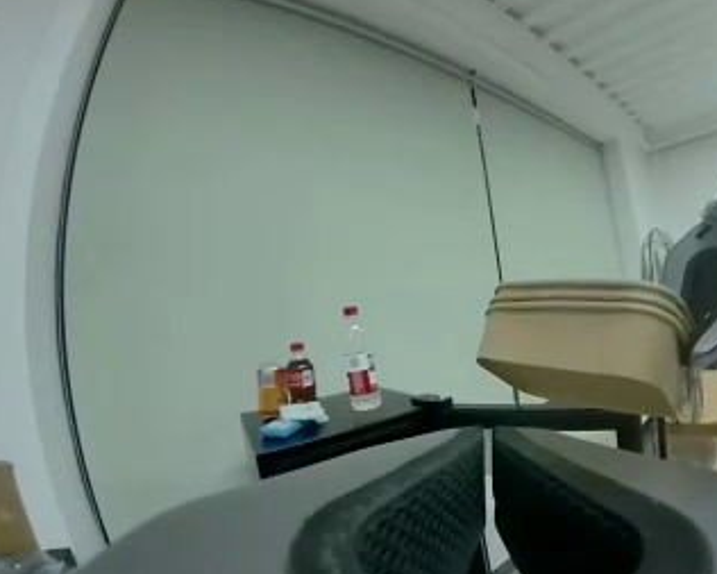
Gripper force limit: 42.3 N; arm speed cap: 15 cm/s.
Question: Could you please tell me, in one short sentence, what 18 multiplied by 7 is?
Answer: 18 multiplied by 7 is 126.

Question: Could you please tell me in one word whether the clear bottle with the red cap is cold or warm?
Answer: Unknown

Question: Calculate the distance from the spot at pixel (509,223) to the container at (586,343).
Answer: 1.76 m

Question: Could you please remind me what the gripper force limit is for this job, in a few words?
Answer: 42.3 N

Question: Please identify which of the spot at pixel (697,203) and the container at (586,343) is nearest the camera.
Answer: the container at (586,343)

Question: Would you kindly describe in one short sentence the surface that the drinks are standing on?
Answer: The drinks are standing on a flat, dark tabletop.

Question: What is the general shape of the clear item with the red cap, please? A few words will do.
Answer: Tall and cylindrical

